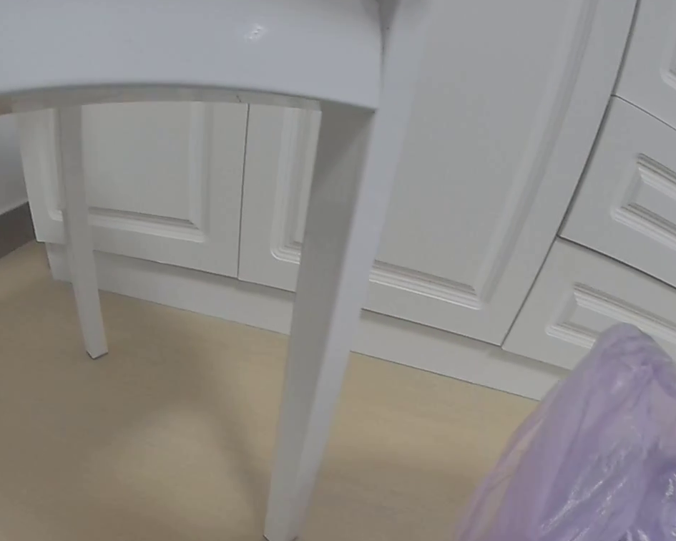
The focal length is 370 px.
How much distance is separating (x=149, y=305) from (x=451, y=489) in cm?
54.2

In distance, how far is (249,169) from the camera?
0.473m

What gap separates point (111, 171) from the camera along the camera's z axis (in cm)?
49.2

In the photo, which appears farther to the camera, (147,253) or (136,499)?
(147,253)

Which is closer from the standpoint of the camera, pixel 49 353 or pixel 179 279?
pixel 49 353

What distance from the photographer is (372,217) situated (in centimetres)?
15.6

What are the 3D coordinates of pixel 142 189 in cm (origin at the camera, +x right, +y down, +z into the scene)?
(-27.5, -12.8, 49.9)

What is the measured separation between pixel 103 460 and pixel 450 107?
0.544 meters

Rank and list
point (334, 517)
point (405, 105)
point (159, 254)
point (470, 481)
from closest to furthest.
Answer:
point (405, 105)
point (334, 517)
point (470, 481)
point (159, 254)

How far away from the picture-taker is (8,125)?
1.974ft

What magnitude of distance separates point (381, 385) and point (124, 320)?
420 mm

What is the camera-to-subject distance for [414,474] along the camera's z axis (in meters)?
0.385

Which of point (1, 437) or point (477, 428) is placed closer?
point (1, 437)

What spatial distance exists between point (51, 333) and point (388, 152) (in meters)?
0.577

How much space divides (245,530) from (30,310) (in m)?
0.533

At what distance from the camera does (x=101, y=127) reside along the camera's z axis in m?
0.465

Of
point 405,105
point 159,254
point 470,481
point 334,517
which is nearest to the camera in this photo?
point 405,105

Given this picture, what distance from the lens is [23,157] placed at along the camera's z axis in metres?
0.495

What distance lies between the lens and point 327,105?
0.383ft

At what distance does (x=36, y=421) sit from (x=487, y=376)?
0.644 m

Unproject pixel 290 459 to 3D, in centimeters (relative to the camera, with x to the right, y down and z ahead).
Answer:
(-3.0, 12.1, 21.6)

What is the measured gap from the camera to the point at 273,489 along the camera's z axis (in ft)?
0.789

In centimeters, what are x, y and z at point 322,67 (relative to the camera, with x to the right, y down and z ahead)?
(-0.3, -5.8, 10.3)
